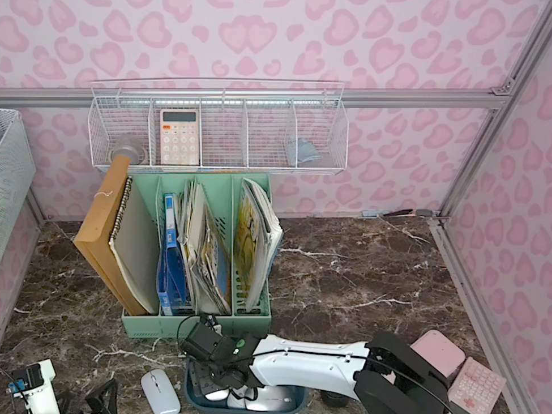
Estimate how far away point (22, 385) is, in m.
0.567
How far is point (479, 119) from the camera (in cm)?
104.0
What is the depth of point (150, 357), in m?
0.958
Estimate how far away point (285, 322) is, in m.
1.012
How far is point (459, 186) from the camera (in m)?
1.161
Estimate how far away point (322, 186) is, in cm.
119.7
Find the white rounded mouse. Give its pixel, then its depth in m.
(164, 401), 0.877 m
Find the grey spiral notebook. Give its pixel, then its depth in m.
(135, 256), 0.858 m
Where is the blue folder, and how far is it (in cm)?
(172, 280), 95.2 cm
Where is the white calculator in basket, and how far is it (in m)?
(179, 127), 0.953 m
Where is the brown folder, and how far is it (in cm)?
(92, 239), 73.7 cm
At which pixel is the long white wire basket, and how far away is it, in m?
(203, 124), 1.005 m
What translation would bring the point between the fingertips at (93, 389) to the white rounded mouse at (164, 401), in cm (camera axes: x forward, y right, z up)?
18.8, 9.1, -8.7
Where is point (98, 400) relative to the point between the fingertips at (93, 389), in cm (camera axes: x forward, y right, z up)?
-9.6, 3.6, 1.6
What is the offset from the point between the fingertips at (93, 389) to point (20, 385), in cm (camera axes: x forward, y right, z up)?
-12.5, -6.0, 4.6
